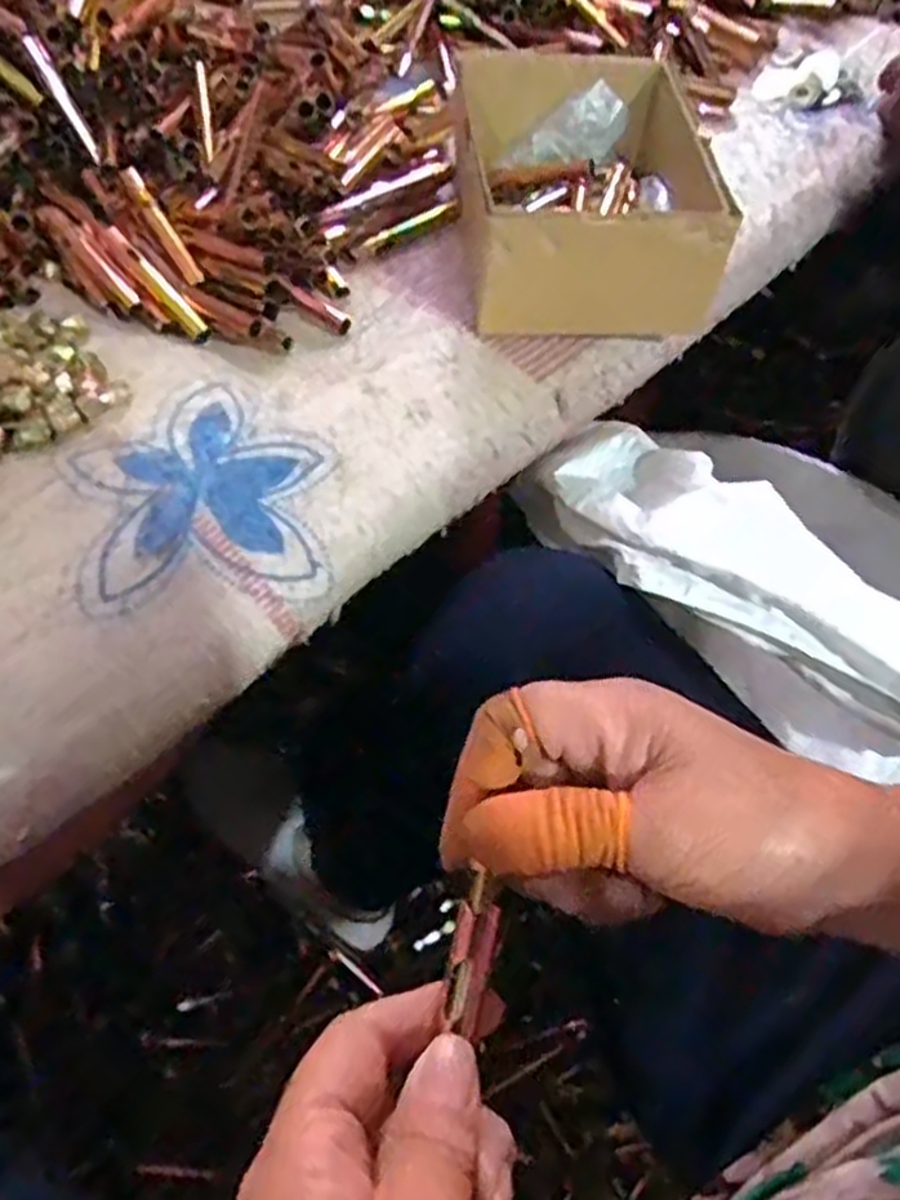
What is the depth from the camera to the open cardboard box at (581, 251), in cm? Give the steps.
Edge pixels: (598, 55), (598, 337)
Real size across the view ≈ 16.8 cm
Size in pixels = 337 - 55 = 282 px
Focal length ≈ 890 px
Depth = focal length · real size / size in pixels = 890 · 16.8 / 282 = 53.0 cm
